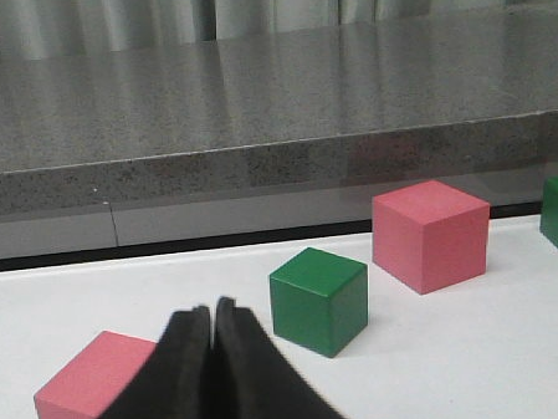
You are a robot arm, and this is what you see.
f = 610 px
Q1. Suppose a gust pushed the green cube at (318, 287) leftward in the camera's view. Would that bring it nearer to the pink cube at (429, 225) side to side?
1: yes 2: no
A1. 2

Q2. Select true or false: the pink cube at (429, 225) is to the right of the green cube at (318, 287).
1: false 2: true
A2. 2

